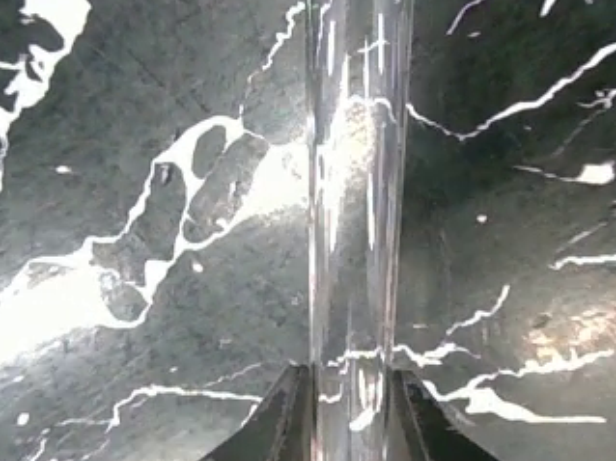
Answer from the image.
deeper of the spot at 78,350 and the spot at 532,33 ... spot at 78,350
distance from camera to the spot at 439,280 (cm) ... 18
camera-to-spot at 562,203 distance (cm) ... 16
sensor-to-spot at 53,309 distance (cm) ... 21
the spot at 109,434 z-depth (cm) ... 22
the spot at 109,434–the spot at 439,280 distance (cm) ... 11
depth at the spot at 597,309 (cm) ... 17
